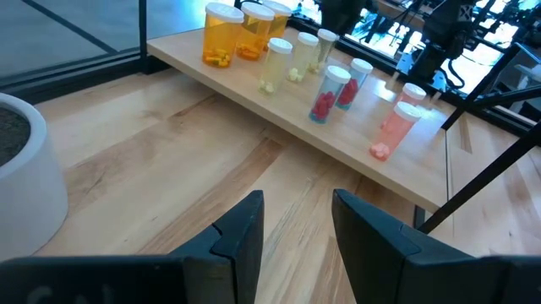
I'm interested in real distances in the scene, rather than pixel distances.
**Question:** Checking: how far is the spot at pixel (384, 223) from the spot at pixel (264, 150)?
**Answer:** 0.243 m

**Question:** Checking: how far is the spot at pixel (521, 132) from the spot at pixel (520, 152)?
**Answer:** 0.512 m

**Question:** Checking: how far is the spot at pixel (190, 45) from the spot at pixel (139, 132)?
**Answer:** 0.147 m

